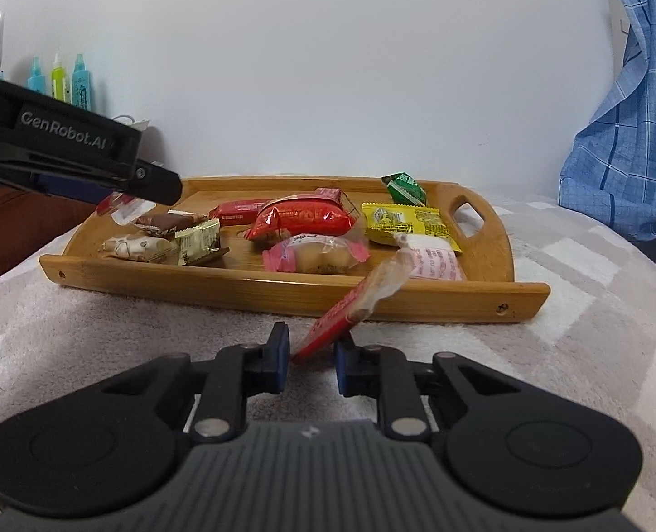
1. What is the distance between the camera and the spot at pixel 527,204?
About 45.3 cm
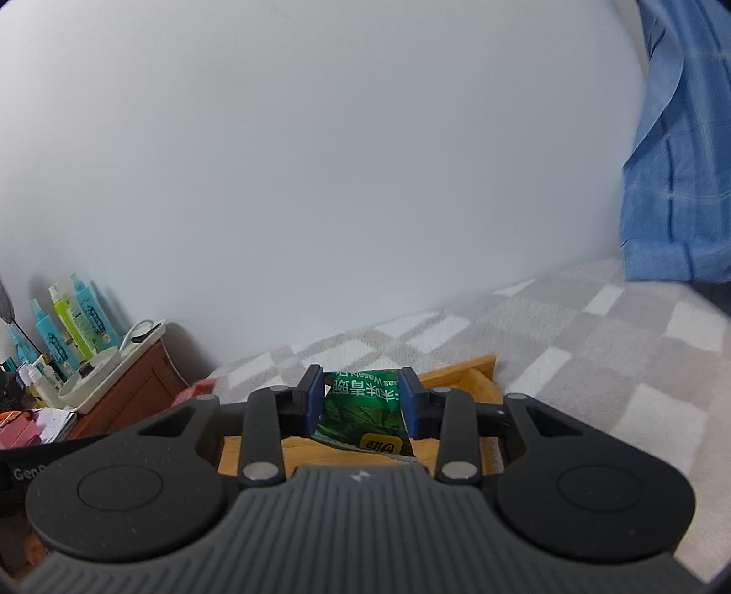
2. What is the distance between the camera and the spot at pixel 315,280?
About 57.7 cm
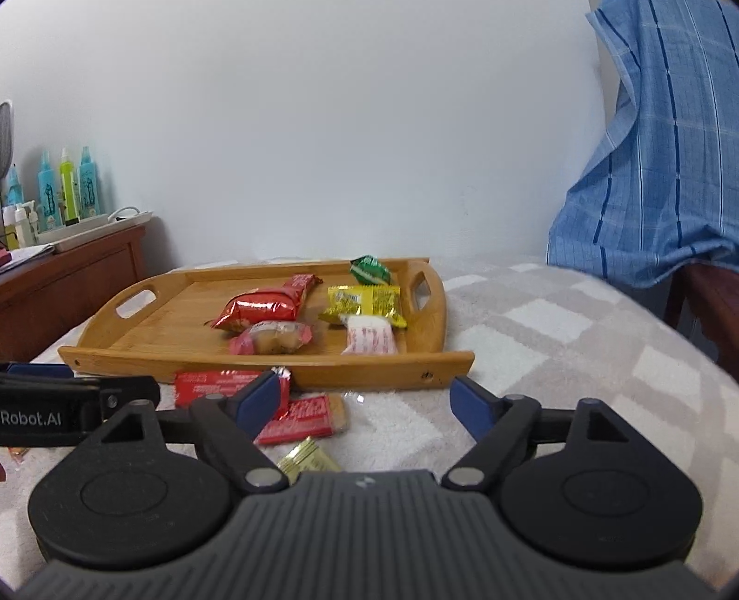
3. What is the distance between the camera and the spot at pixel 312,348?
About 27.8 cm
